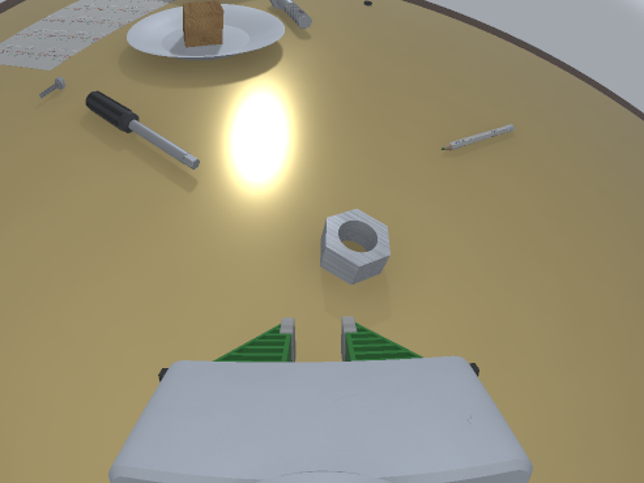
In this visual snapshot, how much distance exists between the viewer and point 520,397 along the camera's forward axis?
0.649 feet

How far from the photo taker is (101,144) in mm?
270

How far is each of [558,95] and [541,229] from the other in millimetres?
395

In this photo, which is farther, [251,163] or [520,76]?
[520,76]

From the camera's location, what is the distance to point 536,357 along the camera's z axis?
217mm

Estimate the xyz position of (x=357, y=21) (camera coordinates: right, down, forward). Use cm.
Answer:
(5.5, -34.5, 52.9)

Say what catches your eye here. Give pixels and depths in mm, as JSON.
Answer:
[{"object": "pencil", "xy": [478, 137], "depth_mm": 355}, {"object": "screwdriver", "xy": [132, 124], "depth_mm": 271}, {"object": "nut", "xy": [359, 234], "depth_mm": 242}, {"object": "plate", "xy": [235, 38], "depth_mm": 413}, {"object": "cube", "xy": [203, 24], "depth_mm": 369}]

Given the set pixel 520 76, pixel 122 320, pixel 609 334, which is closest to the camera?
pixel 122 320

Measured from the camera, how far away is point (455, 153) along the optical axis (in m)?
0.339

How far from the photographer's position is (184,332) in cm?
19.1

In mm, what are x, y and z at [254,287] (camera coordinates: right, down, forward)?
(-39, 26, 215)

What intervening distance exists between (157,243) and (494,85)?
484 mm

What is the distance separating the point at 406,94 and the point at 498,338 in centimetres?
28.3

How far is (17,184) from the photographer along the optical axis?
23.1 cm

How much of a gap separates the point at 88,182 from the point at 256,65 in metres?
0.223

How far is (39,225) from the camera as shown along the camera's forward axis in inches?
8.41

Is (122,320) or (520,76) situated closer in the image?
(122,320)

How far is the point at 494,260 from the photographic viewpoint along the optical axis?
26.3cm
